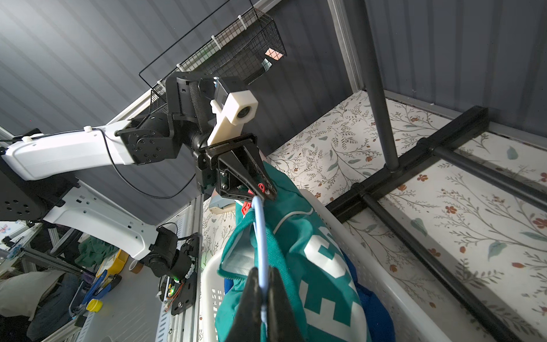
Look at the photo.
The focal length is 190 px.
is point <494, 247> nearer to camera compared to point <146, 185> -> Yes
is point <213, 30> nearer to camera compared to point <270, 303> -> No
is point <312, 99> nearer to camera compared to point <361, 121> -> No
